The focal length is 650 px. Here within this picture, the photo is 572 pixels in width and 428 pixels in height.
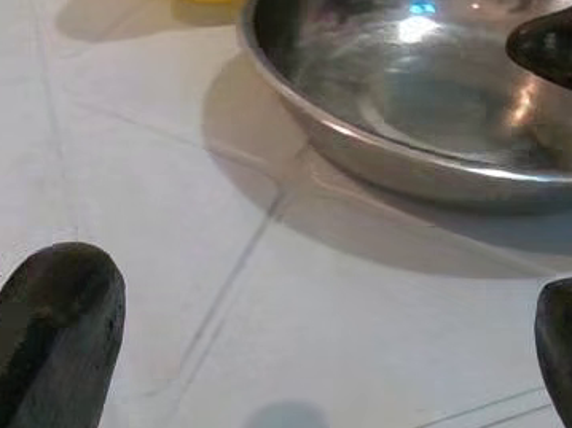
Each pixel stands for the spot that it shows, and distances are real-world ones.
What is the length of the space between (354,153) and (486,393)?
7.8 centimetres

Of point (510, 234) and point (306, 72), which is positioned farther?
point (306, 72)

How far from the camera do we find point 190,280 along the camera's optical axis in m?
0.173

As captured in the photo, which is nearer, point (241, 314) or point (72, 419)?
point (72, 419)

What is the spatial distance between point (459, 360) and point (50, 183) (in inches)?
5.20

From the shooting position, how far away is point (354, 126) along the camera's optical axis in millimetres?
183

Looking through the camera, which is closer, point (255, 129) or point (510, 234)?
point (510, 234)

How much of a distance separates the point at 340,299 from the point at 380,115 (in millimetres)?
94

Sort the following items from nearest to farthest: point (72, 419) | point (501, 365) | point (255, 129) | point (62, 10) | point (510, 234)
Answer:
point (72, 419) < point (501, 365) < point (510, 234) < point (255, 129) < point (62, 10)

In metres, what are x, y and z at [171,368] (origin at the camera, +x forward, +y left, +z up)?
(0.151, 0.027, -0.037)

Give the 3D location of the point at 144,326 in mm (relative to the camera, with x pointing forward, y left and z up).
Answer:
(161, 35, -28)

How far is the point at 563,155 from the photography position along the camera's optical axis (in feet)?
0.738

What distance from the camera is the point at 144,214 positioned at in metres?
0.192

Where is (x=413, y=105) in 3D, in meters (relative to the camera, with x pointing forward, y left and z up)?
(0.245, -0.048, 0.040)

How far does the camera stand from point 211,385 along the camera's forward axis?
0.148 meters

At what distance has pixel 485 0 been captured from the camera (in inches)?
10.77

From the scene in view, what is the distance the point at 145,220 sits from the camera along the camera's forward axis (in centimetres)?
19.0

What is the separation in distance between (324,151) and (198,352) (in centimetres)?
8.1

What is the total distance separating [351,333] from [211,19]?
0.178m

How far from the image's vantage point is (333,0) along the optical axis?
262mm

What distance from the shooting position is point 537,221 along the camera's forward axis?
19.1 centimetres

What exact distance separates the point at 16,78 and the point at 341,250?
15.0 centimetres

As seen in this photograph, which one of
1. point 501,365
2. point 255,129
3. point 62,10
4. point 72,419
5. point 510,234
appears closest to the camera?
point 72,419
